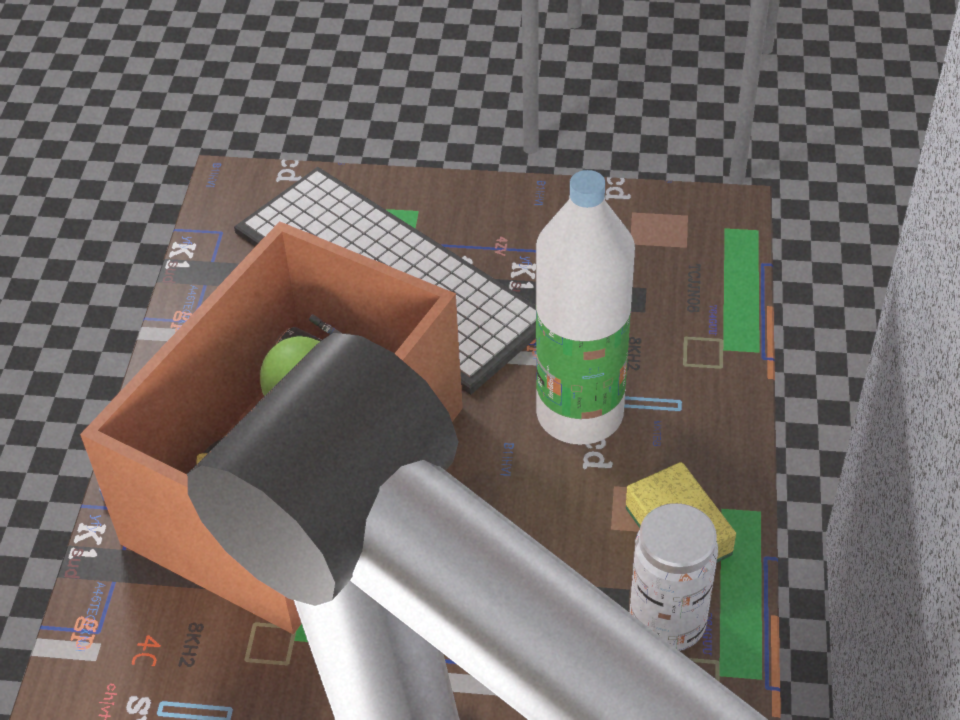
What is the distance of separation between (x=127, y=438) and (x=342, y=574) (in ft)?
2.25

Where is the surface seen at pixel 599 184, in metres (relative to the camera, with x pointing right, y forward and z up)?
(0.102, 1.327, 0.150)

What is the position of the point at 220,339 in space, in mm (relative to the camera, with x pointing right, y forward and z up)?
(-246, 1476, 19)

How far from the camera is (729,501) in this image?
1488 millimetres

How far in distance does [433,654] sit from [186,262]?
2.980ft

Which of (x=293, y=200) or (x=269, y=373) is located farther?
(x=293, y=200)

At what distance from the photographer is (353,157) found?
9.384 ft

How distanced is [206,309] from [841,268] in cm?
148.9

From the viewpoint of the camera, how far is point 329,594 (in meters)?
0.77

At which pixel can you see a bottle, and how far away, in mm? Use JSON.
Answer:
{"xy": [583, 315], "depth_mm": 1393}

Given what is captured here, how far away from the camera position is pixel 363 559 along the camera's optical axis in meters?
0.77

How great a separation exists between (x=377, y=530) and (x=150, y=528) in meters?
0.70

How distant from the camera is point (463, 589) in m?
0.76

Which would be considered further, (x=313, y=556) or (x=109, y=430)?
(x=109, y=430)

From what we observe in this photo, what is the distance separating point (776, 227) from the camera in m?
2.71

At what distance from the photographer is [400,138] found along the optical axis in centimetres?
289.1

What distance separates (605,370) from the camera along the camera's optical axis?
1.46 meters
